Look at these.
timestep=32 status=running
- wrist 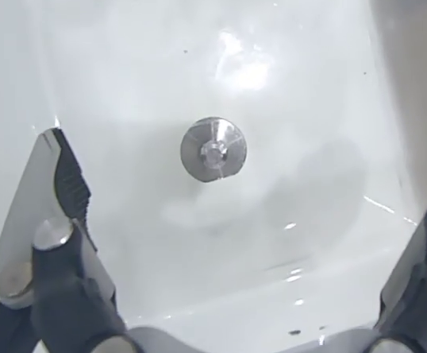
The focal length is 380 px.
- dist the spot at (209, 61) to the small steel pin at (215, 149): 6.2 cm.
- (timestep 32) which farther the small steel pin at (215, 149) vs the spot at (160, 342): The small steel pin at (215, 149).
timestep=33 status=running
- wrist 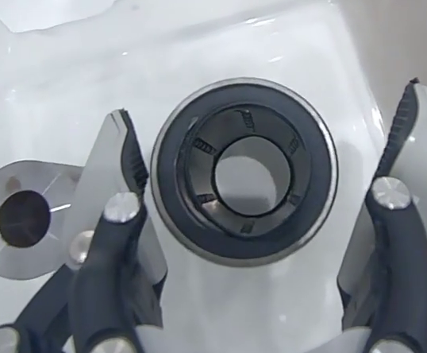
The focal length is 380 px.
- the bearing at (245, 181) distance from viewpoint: 17.2 cm.
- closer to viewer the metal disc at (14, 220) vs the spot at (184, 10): The metal disc at (14, 220).
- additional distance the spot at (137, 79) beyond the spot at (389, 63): 3.2 cm.
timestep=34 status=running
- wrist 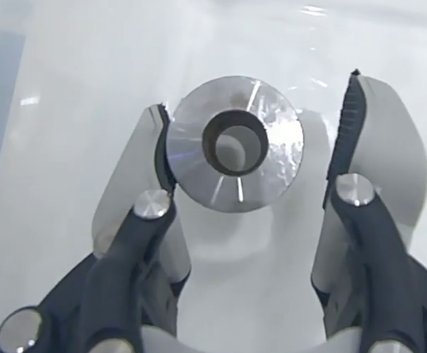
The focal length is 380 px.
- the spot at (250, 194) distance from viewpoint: 10.1 cm.
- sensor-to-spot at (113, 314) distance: 7.3 cm.
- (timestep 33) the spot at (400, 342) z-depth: 6.2 cm.
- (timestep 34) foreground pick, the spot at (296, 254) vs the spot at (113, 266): The spot at (113, 266).
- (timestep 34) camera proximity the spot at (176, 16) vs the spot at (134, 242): The spot at (134, 242).
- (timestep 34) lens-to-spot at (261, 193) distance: 10.1 cm.
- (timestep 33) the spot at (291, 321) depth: 17.0 cm.
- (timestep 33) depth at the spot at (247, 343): 17.3 cm.
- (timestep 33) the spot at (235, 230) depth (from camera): 10.8 cm.
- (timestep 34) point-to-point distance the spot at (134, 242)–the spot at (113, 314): 1.7 cm.
